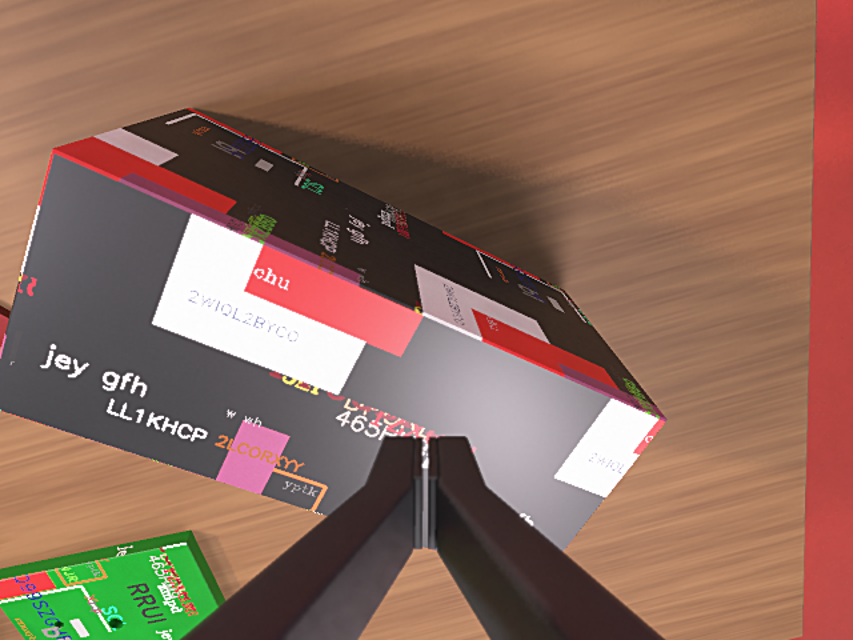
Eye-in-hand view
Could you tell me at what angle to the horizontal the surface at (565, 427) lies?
0 degrees
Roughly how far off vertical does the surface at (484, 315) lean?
0 degrees
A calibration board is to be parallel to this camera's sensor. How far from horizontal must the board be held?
25 degrees
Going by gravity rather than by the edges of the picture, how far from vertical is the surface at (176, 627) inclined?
90 degrees
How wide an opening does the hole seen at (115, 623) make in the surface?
1 cm
